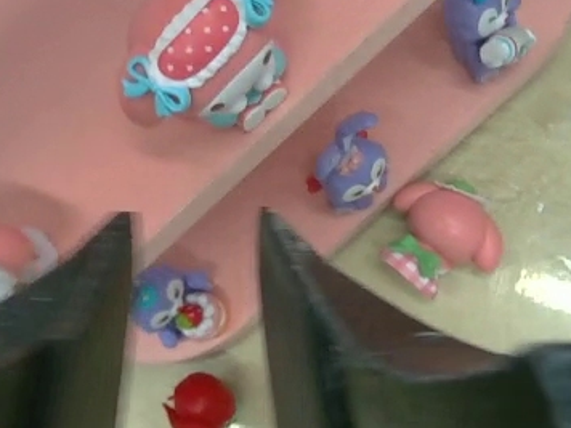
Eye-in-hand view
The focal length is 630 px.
Suppose a depth-based mist overlay is applied to the picture. Which of the pink figurine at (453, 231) or the pink toy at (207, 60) would be hidden less by the mist?
The pink toy.

Towing the pink toy and the pink figurine away from the lens together, is the pink toy the trailing one?
Yes.

If the pink figurine were pulled directly toward the pink toy, would it move to the right or left in the image?
Left.

To crop this photo so the pink figurine is cut out but the pink toy stays in, which side should be trimmed: right or left?
Right.

